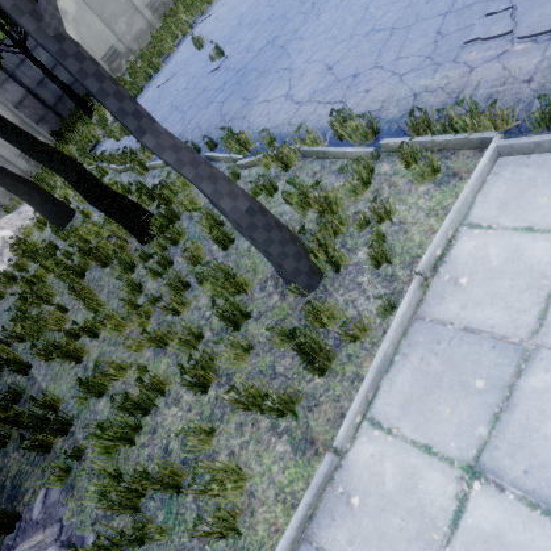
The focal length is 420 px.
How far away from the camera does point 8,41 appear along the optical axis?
21.8m

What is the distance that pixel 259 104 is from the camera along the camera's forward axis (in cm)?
872

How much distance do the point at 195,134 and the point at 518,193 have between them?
7997mm

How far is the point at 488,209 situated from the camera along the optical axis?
3711 mm

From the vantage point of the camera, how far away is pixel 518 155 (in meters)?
3.84

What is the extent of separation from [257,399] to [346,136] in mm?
3487

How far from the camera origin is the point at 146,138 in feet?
11.6

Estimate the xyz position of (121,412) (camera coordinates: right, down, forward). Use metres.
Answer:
(-1.84, 1.69, 5.30)

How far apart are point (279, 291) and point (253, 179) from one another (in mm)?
2715

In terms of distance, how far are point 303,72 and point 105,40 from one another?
15949mm

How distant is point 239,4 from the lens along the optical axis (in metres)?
14.7

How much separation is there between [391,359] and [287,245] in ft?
5.07

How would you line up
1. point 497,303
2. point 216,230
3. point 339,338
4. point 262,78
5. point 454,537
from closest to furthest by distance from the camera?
point 454,537, point 497,303, point 339,338, point 216,230, point 262,78

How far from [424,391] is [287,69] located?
302 inches

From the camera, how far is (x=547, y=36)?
4513 mm

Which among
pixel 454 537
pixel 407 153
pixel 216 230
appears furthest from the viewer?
pixel 216 230

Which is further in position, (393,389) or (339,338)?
(339,338)

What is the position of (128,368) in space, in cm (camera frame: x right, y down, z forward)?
(-202, 134, 613)

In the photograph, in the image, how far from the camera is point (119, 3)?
20.7 metres

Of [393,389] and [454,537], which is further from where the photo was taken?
[393,389]

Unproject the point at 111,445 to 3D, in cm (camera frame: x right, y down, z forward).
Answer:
(-195, 207, 524)

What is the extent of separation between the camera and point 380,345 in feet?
11.9

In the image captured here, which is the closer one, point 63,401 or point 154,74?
point 63,401
